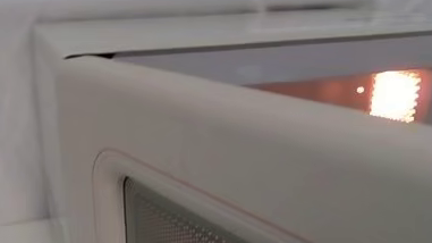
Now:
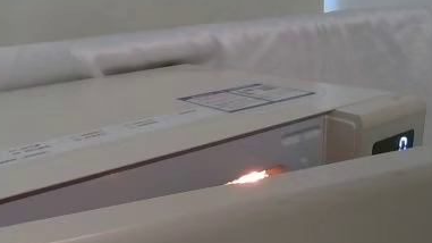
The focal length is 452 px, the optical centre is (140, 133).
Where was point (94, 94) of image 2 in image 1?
[267, 19]
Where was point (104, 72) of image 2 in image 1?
[268, 8]
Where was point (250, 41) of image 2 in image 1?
out of view
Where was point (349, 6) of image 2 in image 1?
out of view
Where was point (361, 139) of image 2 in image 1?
out of view
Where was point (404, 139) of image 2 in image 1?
out of view
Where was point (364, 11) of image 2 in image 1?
out of view
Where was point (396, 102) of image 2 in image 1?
out of view
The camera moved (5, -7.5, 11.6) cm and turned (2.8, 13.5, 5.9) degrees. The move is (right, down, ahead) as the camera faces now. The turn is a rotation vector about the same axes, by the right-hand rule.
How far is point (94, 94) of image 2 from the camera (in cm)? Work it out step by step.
Same point in image 1: (267, 19)
Lens distortion: small
Without the rotation = (267, 19) rotated by (-2.8, -13.5, -5.9) degrees = (146, 39)
Shift in y = 39 − 94 = -55 px
Pixels from centre = 39 − 133 = -94 px
Depth = (focal length × move down − pixels from centre × move ahead) ÷ shift = (452 × (-7.5) − (-94) × 11.6) ÷ (-55) = (-3390 − (-1090.4)) ÷ (-55) = -2299.6 ÷ (-55) = 41.8 cm
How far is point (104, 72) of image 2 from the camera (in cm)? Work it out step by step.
Same point in image 1: (268, 8)
Lens distortion: small
Without the rotation = (268, 8) rotated by (-2.8, -13.5, -5.9) degrees = (146, 29)
Shift in y = 29 − 72 = -43 px
Pixels from centre = 29 − 133 = -104 px
Depth = (focal length × move down − pixels from centre × move ahead) ÷ shift = (452 × (-7.5) − (-104) × 11.6) ÷ (-43) = (-3390 − (-1206.4)) ÷ (-43) = -2183.6 ÷ (-43) = 50.8 cm
